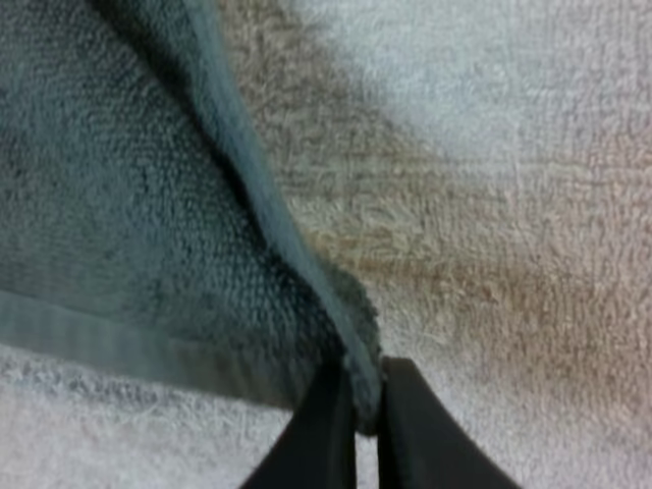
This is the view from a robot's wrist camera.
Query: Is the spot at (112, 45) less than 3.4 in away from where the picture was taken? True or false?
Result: false
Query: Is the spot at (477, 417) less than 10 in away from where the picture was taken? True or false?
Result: true
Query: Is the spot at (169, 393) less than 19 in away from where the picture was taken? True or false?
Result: true
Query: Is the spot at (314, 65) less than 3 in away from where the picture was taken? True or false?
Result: false
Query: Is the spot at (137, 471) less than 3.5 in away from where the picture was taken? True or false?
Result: false
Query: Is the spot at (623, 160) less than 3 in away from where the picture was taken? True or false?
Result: false
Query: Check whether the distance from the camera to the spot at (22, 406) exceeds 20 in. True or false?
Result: false
